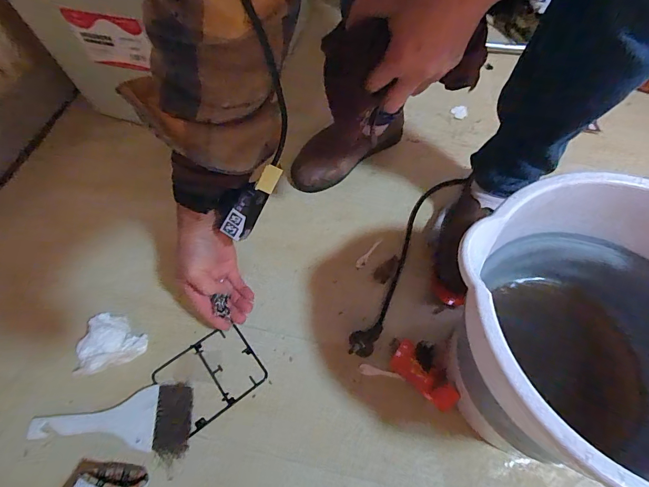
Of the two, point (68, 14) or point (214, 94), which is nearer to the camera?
point (214, 94)

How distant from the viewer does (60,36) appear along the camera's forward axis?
634 mm

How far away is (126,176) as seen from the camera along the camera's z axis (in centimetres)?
71.8

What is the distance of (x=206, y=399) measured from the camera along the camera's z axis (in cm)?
46.4

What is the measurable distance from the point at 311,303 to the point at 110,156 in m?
0.523

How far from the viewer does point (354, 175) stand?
2.161ft

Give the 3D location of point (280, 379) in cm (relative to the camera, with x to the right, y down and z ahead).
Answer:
(-5.8, 17.8, 48.3)

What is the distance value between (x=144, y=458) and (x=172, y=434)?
0.035 metres

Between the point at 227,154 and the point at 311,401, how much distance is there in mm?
325

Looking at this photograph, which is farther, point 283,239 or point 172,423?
point 283,239

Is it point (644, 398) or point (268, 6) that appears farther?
point (644, 398)

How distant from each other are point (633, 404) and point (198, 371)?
497 millimetres

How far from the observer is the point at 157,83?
28.1cm

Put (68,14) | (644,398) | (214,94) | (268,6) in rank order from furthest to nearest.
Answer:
(68,14), (644,398), (214,94), (268,6)

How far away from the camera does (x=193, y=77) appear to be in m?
0.270

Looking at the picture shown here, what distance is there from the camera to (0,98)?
633 millimetres

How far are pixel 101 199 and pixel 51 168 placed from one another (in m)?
0.105

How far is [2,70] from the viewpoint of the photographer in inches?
24.75

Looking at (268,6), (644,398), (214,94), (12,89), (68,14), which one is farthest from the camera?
(12,89)

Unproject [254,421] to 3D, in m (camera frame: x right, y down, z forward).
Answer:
(-0.086, 0.220, 0.457)

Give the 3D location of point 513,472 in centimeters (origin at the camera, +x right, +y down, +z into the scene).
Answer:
(22.2, 26.9, 43.3)

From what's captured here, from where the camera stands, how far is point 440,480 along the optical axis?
0.429 metres
